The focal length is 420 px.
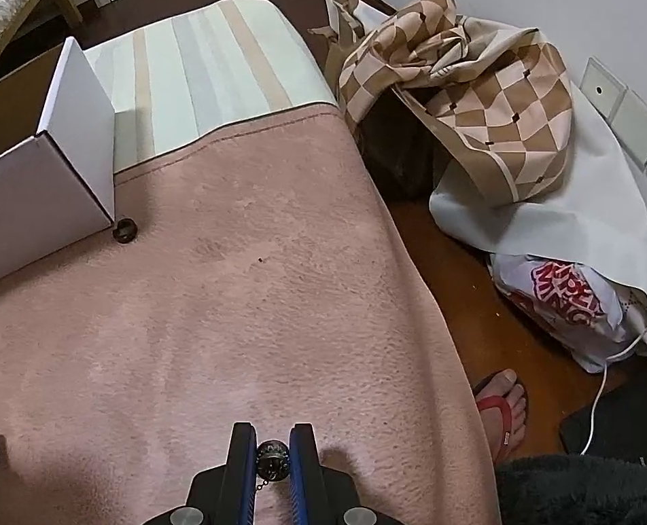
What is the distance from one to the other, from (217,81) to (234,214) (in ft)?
0.403

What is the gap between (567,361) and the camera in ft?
1.850

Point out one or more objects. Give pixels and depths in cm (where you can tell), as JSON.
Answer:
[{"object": "fine chain", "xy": [263, 479]}, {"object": "pink fleece blanket", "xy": [205, 301], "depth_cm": 17.0}]

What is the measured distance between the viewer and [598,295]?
431 millimetres

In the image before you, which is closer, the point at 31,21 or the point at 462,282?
the point at 462,282

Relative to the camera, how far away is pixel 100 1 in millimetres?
1705

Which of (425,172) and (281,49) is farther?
(425,172)

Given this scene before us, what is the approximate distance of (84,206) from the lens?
0.181 metres

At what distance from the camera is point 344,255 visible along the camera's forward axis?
0.584 feet

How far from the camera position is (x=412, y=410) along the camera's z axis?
0.143 meters

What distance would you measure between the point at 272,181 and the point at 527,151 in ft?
1.393

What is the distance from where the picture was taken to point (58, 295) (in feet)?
0.590

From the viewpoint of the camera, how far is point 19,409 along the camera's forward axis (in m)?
0.148

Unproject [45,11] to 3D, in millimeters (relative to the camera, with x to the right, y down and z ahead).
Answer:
(-1383, -1430, 1577)

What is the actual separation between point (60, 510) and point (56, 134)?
162 mm

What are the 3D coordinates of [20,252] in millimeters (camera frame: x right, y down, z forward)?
(-162, -11, 184)

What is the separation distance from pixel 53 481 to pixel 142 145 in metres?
0.195

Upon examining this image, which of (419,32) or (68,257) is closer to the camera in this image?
(68,257)
